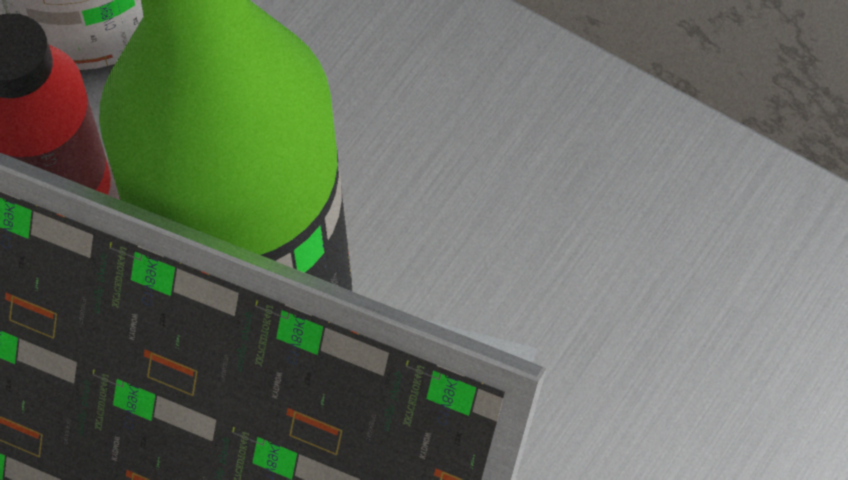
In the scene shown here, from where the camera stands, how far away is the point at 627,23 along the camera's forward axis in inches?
50.71

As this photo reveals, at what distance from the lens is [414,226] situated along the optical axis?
898 mm

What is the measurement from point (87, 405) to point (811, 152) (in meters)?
0.66

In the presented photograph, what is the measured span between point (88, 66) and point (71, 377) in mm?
238

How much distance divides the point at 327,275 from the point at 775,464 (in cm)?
20.1

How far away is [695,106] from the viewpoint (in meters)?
0.92

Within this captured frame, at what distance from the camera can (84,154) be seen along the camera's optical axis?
0.87 m

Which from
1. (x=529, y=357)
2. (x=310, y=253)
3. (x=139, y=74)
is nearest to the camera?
(x=139, y=74)

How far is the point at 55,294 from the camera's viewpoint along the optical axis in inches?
27.98

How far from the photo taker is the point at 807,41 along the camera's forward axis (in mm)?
1193

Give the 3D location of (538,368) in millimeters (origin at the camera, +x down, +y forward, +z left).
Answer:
(39, 660, -35)

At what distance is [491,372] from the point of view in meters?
0.66

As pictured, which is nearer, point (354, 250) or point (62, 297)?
point (62, 297)

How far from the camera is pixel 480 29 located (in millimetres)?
943

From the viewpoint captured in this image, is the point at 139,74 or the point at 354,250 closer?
the point at 139,74

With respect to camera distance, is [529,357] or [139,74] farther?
[529,357]

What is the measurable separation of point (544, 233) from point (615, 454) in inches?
3.99

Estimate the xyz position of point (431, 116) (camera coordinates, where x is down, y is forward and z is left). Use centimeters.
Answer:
(-5.3, 92.3, -0.3)

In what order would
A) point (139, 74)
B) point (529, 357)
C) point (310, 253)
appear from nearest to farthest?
point (139, 74)
point (310, 253)
point (529, 357)

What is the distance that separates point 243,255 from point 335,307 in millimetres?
34

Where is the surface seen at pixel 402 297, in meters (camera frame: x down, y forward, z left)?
(0.023, 0.883, 0.009)

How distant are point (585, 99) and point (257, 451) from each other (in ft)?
0.92

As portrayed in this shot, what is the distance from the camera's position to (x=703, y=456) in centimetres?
84.8
